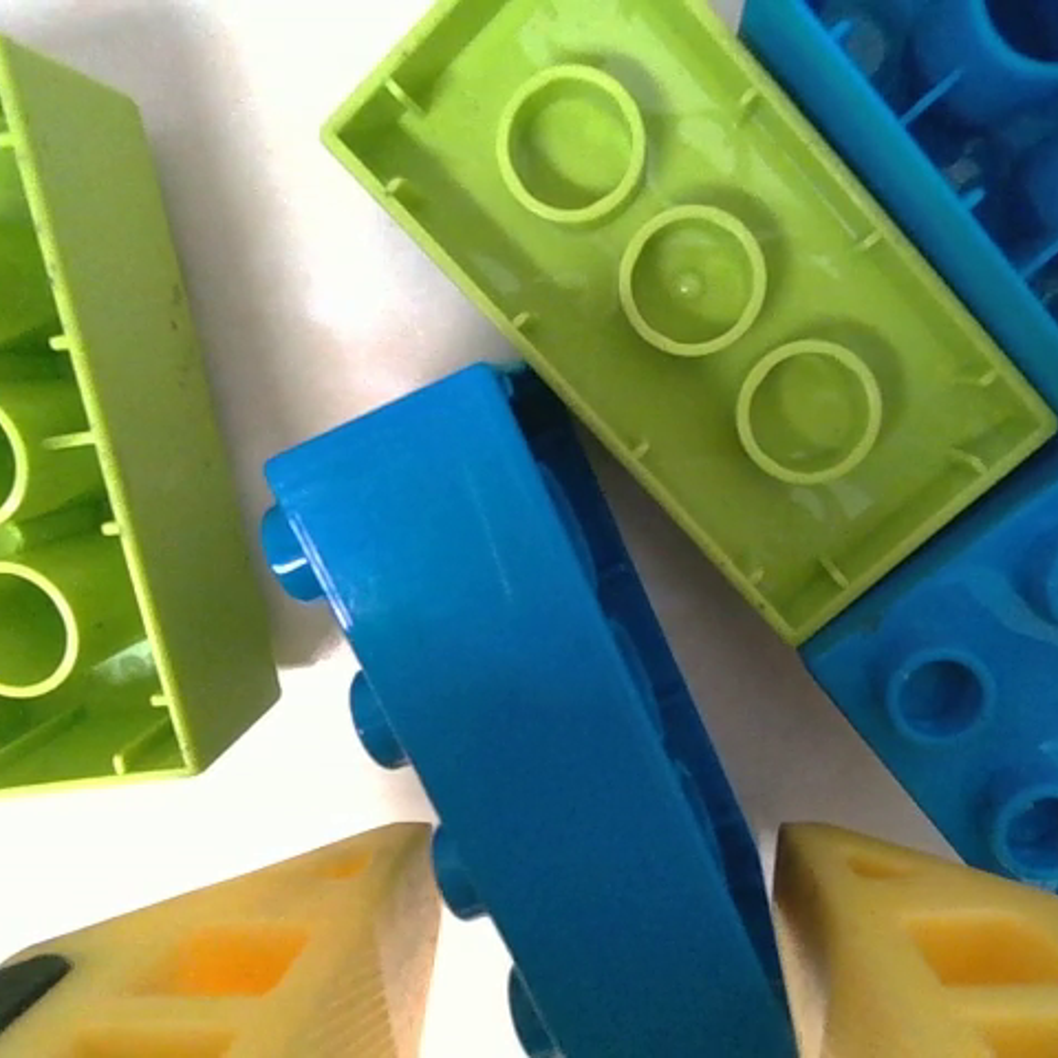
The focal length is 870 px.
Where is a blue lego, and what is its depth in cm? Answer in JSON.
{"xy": [448, 519], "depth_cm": 6.2}
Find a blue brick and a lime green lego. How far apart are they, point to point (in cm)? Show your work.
Blue brick: pixel (1045, 673), depth: about 7.7 cm
Lime green lego: pixel (84, 622), depth: about 8.1 cm
Difference in the image plane: about 8.8 cm
Depth difference = 8.1 - 7.7 = 0.4 cm
Total distance = sqrt(difference in the image plane^2 + depth difference^2) = sqrt(8.8^2 + 0.4^2) = 8.8 cm
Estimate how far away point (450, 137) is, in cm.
7.9
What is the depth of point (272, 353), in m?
0.094
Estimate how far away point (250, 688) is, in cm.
9.4
